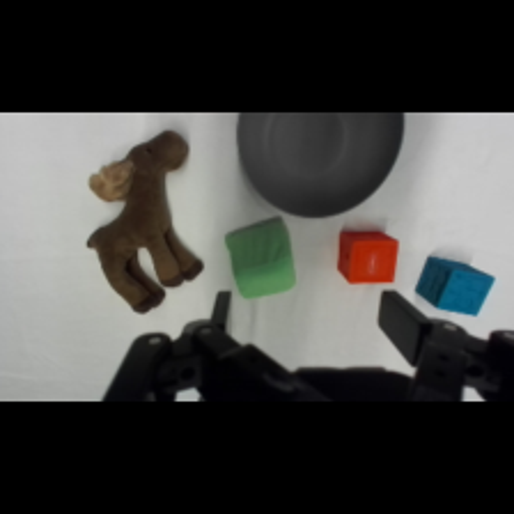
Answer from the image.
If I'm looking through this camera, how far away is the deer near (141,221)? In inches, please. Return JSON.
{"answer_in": 12.9}
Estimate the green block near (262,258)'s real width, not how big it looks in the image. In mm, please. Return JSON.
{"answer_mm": 73}
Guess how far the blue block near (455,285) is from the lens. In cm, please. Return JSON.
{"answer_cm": 34.6}
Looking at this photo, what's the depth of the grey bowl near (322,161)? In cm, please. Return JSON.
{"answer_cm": 34.6}
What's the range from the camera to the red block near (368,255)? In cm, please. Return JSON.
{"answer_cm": 33.6}
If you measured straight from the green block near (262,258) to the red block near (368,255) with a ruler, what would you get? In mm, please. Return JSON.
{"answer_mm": 128}
